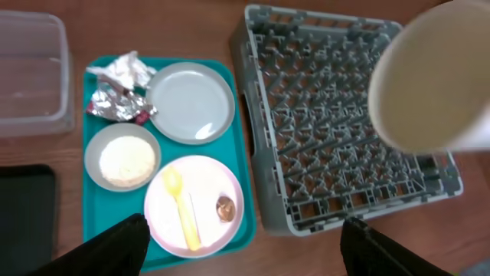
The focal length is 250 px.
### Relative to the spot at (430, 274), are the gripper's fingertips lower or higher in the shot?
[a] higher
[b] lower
[a] higher

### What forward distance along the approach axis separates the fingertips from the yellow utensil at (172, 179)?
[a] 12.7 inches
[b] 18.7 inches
[a] 12.7 inches

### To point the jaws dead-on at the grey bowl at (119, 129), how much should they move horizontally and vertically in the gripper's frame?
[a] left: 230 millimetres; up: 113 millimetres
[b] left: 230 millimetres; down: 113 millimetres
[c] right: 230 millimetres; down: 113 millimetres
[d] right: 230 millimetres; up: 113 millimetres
[b] left: 230 millimetres; down: 113 millimetres

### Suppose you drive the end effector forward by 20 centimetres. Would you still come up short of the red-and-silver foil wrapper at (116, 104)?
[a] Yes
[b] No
[a] Yes

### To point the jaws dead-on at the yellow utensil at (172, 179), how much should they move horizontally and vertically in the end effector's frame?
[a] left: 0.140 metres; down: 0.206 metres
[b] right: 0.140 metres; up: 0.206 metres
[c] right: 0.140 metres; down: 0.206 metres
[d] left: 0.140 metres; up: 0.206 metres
[a] left: 0.140 metres; down: 0.206 metres

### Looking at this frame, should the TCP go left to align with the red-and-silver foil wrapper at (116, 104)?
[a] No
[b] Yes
[b] Yes

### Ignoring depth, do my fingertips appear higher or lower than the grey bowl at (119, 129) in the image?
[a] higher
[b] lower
[b] lower

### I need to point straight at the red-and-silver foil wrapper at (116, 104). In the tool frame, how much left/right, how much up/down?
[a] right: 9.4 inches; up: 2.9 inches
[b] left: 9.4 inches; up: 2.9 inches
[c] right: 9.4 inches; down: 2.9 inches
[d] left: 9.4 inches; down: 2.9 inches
[d] left: 9.4 inches; down: 2.9 inches

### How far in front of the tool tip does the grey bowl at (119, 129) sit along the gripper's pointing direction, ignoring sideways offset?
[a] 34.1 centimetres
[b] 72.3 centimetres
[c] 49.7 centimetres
[a] 34.1 centimetres

